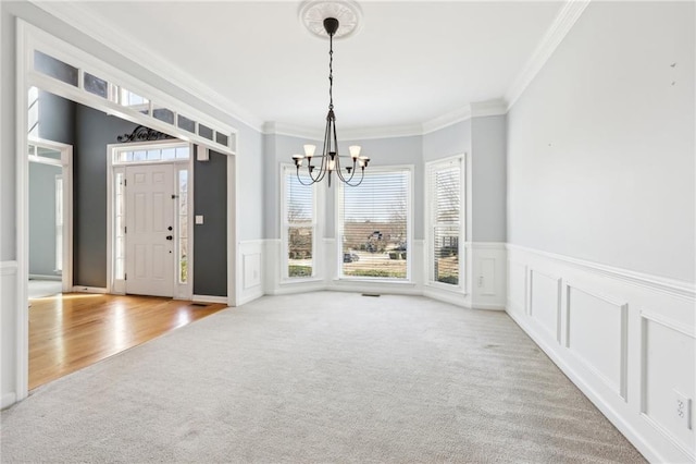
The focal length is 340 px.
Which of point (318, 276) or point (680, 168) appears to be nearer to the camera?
point (680, 168)

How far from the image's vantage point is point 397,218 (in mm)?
5773

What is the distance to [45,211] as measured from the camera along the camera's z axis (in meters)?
7.16

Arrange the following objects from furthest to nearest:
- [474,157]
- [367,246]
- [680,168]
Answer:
1. [367,246]
2. [474,157]
3. [680,168]

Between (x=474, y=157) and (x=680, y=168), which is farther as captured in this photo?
(x=474, y=157)

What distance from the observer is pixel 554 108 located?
296cm

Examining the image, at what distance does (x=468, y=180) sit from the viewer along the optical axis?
4.83 m

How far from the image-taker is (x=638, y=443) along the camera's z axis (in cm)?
180

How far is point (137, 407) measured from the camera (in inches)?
85.2

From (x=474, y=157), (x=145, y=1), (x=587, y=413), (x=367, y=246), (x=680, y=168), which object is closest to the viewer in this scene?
(x=680, y=168)

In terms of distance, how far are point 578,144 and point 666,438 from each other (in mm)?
1837

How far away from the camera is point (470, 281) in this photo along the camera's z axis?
4.79 metres

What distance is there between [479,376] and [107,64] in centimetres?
393

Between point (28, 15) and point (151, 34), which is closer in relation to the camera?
point (28, 15)

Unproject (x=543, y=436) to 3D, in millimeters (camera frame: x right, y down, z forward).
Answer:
(1073, 1121, 1890)

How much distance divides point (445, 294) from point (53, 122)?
6875mm

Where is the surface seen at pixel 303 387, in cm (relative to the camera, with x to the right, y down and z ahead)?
(-31, 111, 246)

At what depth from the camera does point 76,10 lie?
2586 millimetres

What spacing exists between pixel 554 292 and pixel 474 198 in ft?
6.67

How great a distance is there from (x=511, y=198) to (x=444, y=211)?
117 cm

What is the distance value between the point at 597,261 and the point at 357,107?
11.5 feet

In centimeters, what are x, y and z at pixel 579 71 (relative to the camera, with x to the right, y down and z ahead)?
(168, -117, 250)

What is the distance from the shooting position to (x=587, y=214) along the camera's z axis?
235 centimetres
